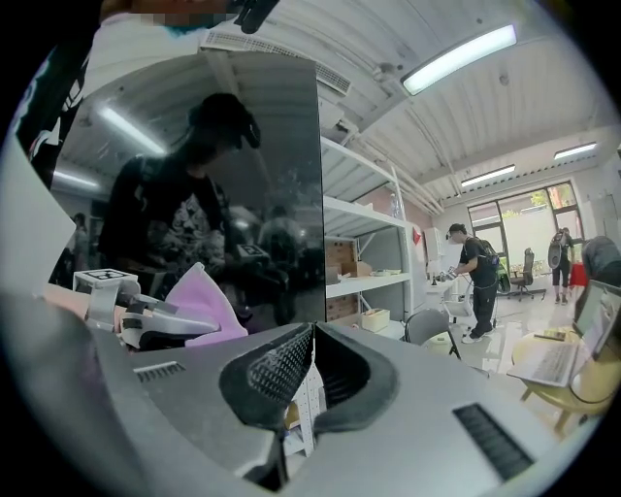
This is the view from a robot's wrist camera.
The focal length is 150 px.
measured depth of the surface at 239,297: 18.0 centimeters.
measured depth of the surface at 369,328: 105.1 centimeters.
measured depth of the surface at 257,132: 19.9 centimeters.
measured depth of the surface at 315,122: 23.9 centimeters.
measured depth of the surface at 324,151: 89.2 centimeters.
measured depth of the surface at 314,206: 23.0 centimeters.
